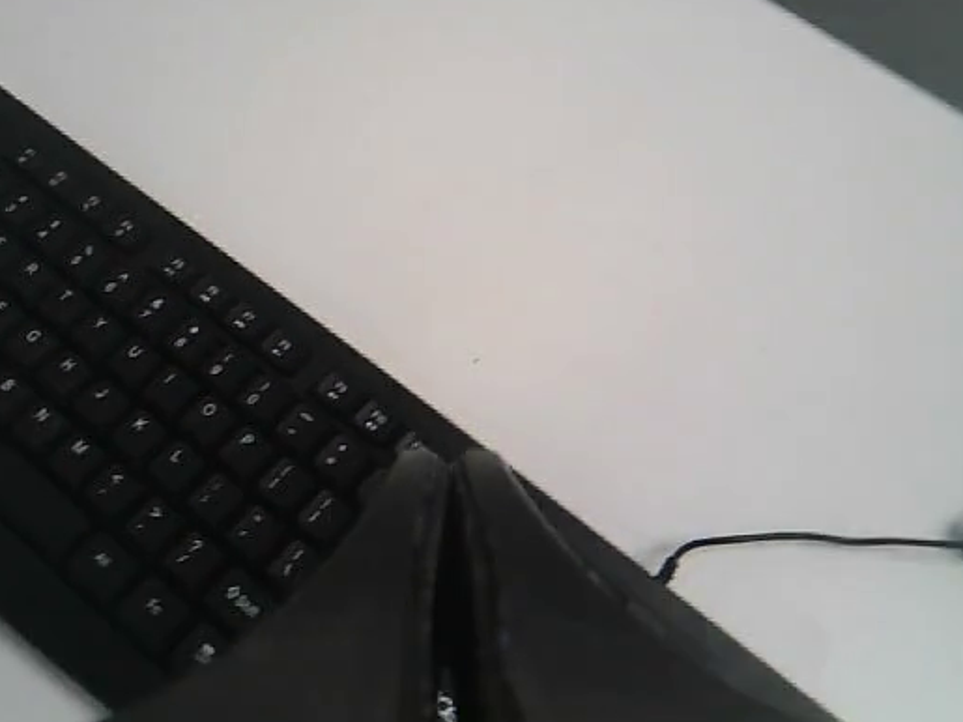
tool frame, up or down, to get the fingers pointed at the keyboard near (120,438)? down
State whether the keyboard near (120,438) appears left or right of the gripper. left
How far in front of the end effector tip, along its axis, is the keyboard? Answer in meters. 0.195 meters
